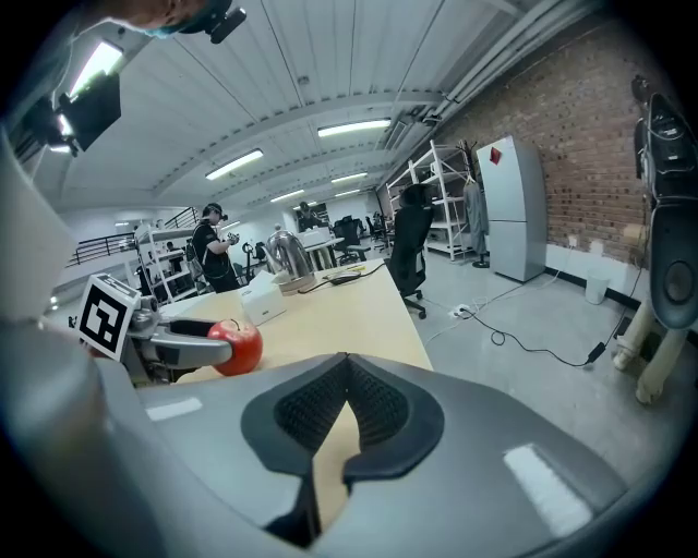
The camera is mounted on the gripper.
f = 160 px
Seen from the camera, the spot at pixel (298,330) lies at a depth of 31 cm.
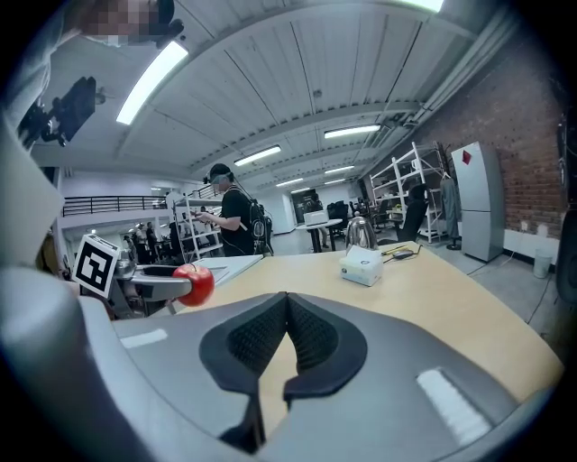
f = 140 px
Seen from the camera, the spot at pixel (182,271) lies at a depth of 20 cm.
